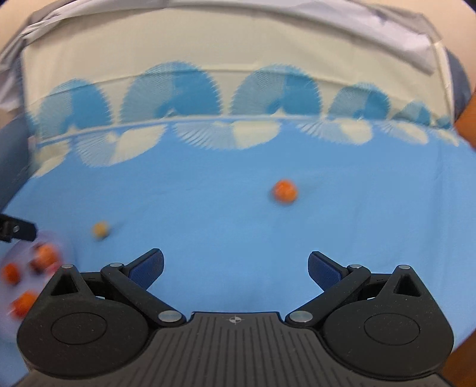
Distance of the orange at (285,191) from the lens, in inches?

~13.5 inches.

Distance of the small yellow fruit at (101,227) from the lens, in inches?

~11.6 inches.

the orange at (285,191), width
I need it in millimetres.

~40 millimetres.

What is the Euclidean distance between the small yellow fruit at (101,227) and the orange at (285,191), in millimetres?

~293 millimetres.

